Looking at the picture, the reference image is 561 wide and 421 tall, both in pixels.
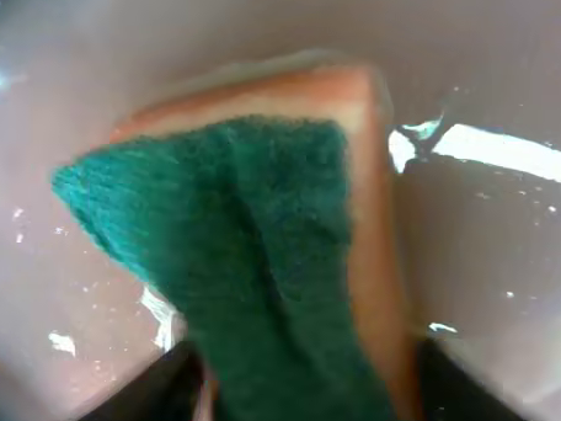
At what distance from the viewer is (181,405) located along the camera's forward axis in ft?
0.246

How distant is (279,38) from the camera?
0.072 meters

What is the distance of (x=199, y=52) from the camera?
7.4 centimetres

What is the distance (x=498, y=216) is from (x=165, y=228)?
2.49 inches

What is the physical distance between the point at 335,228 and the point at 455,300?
39 millimetres

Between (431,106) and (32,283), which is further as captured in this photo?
(32,283)

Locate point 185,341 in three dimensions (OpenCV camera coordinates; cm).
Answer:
(-2.0, 2.7, 8.5)

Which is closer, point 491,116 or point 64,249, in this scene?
point 491,116

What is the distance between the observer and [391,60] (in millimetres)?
70

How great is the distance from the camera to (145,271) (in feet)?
0.238

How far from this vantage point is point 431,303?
0.086 m

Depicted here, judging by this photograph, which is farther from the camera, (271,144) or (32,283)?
(32,283)

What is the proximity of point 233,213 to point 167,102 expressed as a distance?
0.028 m

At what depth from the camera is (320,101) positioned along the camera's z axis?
2.50 inches

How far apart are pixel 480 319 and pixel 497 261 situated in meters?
0.015

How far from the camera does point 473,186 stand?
0.075 meters

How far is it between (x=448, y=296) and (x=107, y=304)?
79mm

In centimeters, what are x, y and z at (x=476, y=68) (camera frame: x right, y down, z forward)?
(3.5, -2.5, 6.8)

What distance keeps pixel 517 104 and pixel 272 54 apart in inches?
1.78

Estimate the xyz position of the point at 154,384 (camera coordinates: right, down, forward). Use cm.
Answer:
(-2.1, 2.9, 6.8)

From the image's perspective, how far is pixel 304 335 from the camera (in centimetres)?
6.9
